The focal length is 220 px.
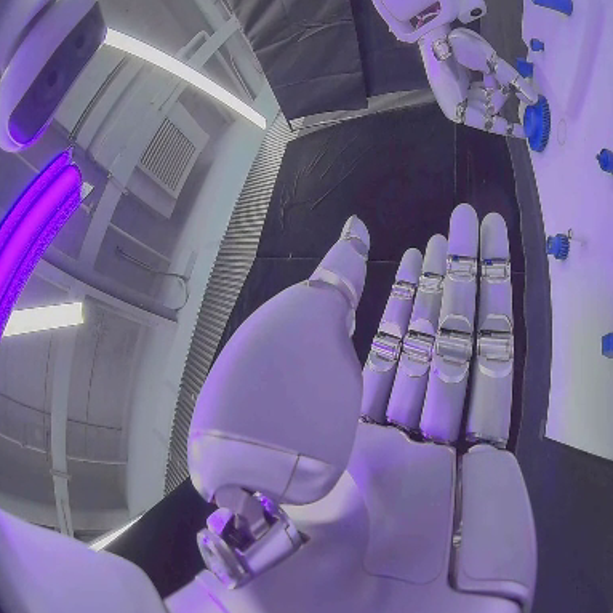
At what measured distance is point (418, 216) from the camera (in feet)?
2.328

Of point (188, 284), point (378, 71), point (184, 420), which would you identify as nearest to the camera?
point (378, 71)

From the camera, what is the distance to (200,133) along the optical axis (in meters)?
1.846

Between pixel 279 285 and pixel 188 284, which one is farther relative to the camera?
pixel 188 284

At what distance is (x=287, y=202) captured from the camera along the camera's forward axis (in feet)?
4.000

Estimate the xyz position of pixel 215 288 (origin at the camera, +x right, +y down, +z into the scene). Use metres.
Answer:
(-0.652, -0.097, 1.482)

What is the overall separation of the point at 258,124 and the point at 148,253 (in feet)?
4.613

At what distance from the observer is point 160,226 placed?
1.833 meters

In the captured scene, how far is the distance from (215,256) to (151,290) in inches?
34.60

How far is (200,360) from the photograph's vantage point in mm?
1378

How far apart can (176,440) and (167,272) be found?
1250 millimetres

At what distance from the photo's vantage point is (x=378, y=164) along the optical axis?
885mm

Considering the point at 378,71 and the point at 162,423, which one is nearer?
the point at 378,71

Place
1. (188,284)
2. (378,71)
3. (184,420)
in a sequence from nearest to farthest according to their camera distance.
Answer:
(378,71), (184,420), (188,284)

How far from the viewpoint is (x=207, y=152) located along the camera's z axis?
1.999 metres

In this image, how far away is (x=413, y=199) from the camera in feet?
2.413

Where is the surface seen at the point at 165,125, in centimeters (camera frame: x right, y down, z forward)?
(-134.5, -128.3, 151.7)

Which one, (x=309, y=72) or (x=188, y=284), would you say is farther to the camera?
(x=188, y=284)

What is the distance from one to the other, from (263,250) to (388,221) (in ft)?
2.419

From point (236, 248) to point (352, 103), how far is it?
107.2 centimetres

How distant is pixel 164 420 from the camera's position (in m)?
1.449

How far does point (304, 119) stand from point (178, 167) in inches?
49.89

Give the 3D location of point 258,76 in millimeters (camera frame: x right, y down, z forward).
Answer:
(-702, -2300, 2125)
